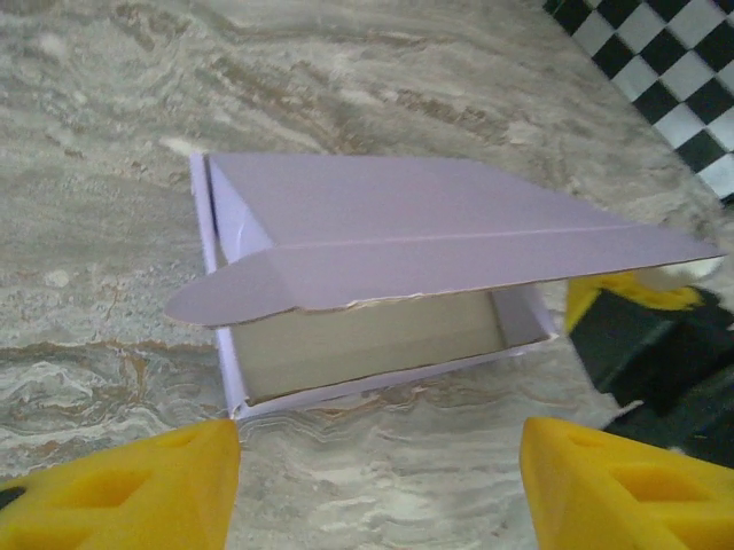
In 3D, how far are the fingertips from the paper box at pixel (367,345) (inches)? Leave out the unit.

7

